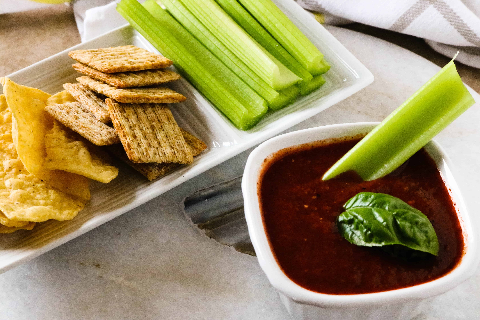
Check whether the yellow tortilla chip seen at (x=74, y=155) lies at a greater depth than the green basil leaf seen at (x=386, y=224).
yes

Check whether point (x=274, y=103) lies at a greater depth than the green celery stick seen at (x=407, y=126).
yes

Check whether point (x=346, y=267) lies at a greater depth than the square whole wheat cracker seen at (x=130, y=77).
no

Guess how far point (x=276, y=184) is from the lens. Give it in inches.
11 inches

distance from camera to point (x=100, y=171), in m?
0.30 metres

